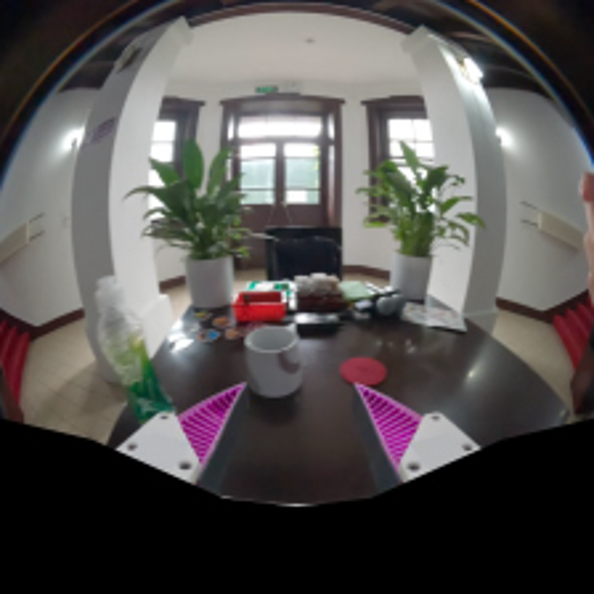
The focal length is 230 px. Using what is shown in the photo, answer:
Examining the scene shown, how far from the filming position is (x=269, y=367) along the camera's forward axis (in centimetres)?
33.6

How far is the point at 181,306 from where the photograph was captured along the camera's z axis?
2.455 m

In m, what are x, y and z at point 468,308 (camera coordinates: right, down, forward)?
(1.092, 0.085, 1.193)

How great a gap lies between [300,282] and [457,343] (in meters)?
0.486

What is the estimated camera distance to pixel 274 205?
3576 millimetres

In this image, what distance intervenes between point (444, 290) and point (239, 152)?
3.521 metres

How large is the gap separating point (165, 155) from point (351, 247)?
327.3 cm

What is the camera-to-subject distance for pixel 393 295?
2.091ft

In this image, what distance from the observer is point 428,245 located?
71.3 centimetres

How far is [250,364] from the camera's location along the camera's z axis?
0.351m

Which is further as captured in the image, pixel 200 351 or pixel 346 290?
pixel 346 290

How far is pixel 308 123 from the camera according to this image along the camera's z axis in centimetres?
307.1

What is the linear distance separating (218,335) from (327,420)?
348mm

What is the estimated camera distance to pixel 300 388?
1.239 ft

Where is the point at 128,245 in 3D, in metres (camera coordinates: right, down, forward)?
(-1.007, -0.299, 1.073)

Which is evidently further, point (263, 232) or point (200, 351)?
point (263, 232)

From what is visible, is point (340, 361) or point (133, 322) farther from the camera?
point (340, 361)

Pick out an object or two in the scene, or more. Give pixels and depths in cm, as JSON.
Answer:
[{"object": "white mug", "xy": [274, 361], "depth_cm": 33.3}, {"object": "dark round table", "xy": [293, 438], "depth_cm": 27.6}]
